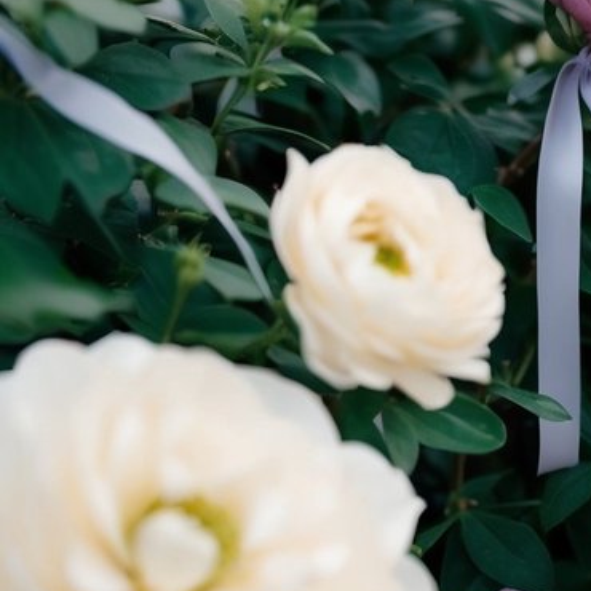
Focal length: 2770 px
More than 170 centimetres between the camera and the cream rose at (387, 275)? No
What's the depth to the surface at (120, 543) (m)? About 0.707 metres.
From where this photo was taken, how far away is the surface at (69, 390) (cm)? 73.1 centimetres or so.
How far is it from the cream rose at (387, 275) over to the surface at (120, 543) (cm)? 10.0 centimetres or so.
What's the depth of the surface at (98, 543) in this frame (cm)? Roughly 70.8 centimetres from the viewpoint.
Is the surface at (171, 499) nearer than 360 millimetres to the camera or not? No
